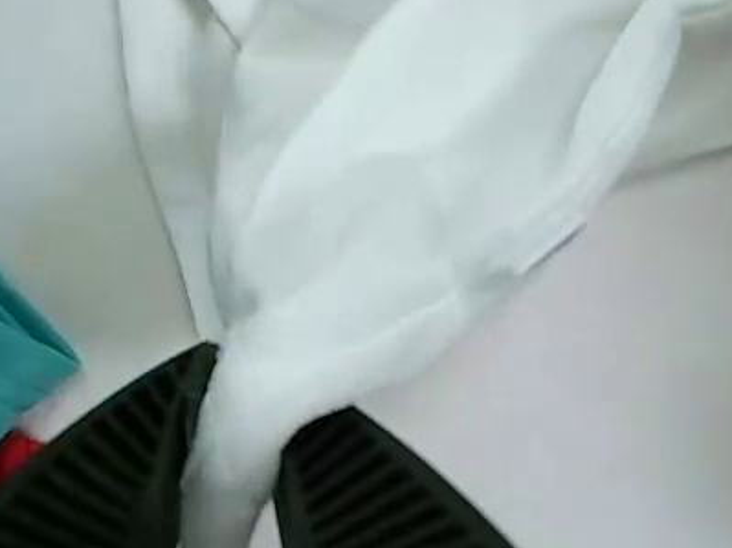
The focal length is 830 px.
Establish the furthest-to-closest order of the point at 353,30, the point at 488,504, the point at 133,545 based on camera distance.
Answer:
the point at 488,504 > the point at 353,30 > the point at 133,545

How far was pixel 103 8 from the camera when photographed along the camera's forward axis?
0.206 m

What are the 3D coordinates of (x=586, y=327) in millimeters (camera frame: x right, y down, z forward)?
(58, 14, 229)

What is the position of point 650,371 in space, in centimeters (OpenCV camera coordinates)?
(7.6, 2.6, 23.3)

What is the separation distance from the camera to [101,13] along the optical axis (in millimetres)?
206

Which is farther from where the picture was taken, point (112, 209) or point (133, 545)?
point (112, 209)

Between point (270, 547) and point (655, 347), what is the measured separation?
0.124m

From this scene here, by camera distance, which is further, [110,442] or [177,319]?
[177,319]

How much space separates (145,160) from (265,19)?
5.0cm

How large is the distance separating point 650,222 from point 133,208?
136mm

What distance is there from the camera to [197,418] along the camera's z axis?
0.119 meters

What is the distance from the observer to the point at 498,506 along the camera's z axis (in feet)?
0.802

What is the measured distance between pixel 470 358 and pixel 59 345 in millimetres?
115

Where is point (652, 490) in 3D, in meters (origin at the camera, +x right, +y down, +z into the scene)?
(0.079, 0.060, 0.242)

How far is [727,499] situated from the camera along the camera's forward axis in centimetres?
24.3

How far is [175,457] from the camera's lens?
0.363ft

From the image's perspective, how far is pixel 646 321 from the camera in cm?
22.9

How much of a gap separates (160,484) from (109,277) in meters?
0.135

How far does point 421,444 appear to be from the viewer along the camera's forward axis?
0.786 feet

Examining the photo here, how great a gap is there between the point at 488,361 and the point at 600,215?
0.160ft

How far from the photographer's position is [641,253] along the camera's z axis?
224 millimetres

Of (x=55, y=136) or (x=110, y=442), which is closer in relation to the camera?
(x=110, y=442)

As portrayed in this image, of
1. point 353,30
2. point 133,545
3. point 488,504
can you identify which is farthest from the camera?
point 488,504
